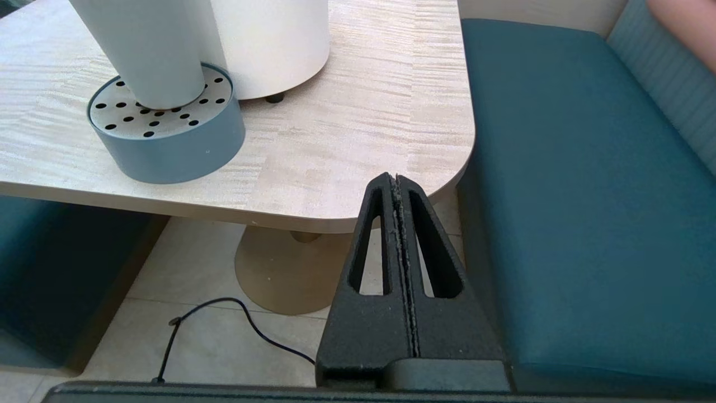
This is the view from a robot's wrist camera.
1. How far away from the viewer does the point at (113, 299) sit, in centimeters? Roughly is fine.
97 centimeters
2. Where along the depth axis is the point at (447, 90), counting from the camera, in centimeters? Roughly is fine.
42 centimeters
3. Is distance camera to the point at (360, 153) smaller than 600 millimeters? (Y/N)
Y
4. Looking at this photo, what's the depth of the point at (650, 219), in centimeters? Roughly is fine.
70 centimeters
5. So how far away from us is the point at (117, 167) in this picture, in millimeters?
326 millimeters
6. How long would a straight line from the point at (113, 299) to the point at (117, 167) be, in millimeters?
829 millimeters
